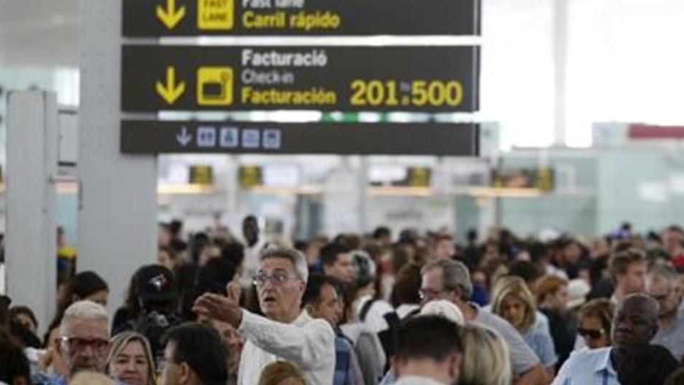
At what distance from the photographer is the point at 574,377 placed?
832 cm

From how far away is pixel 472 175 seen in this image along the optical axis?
42277mm

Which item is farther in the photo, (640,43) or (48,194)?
(640,43)

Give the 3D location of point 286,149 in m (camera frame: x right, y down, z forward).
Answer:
(-0.37, -0.29, 13.10)

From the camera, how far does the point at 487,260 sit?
1921 centimetres

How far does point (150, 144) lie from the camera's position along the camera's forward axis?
43.7 ft

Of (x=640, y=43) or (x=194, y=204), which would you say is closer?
(x=194, y=204)

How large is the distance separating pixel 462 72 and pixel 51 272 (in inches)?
128

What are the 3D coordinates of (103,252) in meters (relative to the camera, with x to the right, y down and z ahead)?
(-1.64, 0.42, 13.46)

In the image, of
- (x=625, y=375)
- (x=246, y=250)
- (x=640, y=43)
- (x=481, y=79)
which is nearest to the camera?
(x=625, y=375)

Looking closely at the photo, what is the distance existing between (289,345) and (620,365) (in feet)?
4.58

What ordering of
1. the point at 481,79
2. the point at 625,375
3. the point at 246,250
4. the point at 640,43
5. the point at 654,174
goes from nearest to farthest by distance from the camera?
the point at 625,375 → the point at 481,79 → the point at 246,250 → the point at 654,174 → the point at 640,43

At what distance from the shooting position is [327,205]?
42.0m

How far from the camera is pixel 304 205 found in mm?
45129

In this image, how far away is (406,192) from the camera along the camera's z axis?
144 ft

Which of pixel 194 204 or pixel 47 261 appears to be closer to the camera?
pixel 47 261

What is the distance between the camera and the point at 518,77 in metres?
62.8

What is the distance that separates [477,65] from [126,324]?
3.65 m

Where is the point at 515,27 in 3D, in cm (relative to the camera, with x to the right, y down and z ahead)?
(434, -413, 4900)

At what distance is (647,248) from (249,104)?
29.3 ft

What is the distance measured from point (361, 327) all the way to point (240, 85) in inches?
100

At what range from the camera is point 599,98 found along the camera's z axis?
6178 centimetres

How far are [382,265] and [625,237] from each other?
5.08 m
